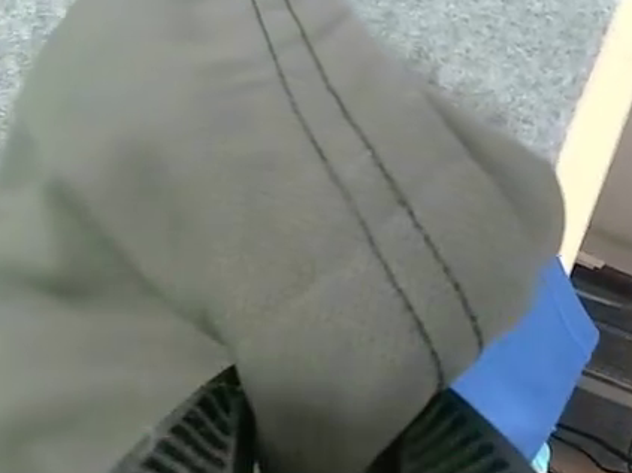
Taking the spot at (256, 373) as the reference, the spot at (39, 5) is farther away by 20 centimetres.
Of the spot at (184, 423) and the spot at (631, 327), the one nearer the lens is the spot at (184, 423).
From where the picture was taken, the spot at (580, 230) is about 31 centimetres away.
The actual distance between the spot at (631, 327) and the spot at (580, 230) is close to 83 centimetres.
The distance from the camera to the spot at (435, 460) is 10 centimetres.
The straight-line distance between the spot at (39, 5) and the spot at (191, 442) is 27 centimetres.
The spot at (191, 442) sits 10 centimetres from the camera.
